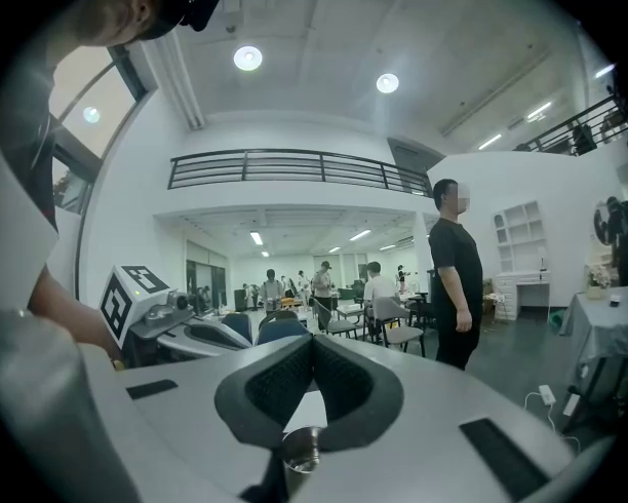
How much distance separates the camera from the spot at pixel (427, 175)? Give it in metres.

4.02 m from the camera.

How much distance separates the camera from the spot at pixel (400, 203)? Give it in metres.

3.36 m from the camera.

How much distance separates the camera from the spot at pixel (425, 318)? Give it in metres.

2.33 m from the camera.

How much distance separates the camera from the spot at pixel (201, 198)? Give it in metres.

2.41 m from the camera.

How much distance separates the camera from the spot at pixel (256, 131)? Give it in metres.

3.28 m from the camera.

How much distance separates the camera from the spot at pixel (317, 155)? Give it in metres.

3.32 m from the camera.

